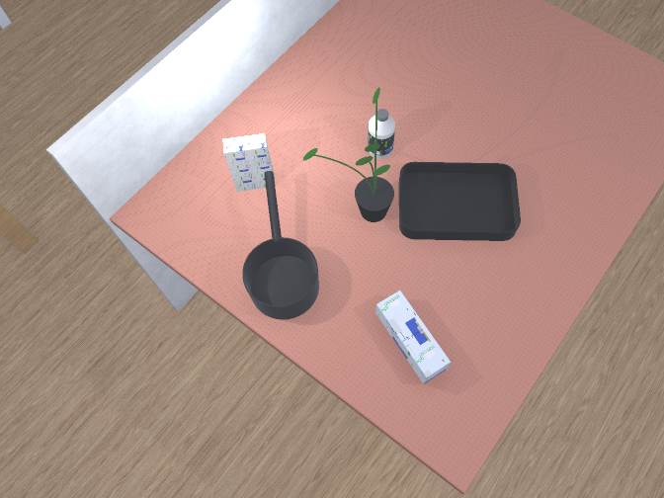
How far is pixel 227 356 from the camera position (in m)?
2.119

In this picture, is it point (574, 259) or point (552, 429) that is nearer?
point (574, 259)

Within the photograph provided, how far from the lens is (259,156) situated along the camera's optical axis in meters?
1.469

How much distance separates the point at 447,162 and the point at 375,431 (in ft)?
3.058

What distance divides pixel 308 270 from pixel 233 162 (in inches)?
12.27

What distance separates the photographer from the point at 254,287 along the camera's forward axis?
147.9 cm

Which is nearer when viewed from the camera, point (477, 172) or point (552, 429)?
point (477, 172)

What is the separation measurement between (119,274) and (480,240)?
1366 mm

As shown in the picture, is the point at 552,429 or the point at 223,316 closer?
the point at 552,429

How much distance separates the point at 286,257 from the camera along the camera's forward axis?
1509 mm

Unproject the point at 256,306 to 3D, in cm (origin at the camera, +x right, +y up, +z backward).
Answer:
(-17.6, -13.5, -145.1)

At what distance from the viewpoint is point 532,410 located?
199.9 cm

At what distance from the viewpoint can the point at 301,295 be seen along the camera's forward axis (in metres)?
1.465

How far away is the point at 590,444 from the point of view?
6.386 feet

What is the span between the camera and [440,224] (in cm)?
153.1

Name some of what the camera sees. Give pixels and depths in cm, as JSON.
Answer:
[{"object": "pot", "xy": [281, 270], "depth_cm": 149.5}, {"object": "box", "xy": [412, 337], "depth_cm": 134.9}, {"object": "bottle", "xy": [382, 133], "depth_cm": 152.8}]

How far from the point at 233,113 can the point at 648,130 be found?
112.9 cm

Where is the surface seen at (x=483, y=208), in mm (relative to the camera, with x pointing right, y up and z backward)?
(384, 101, -1546)
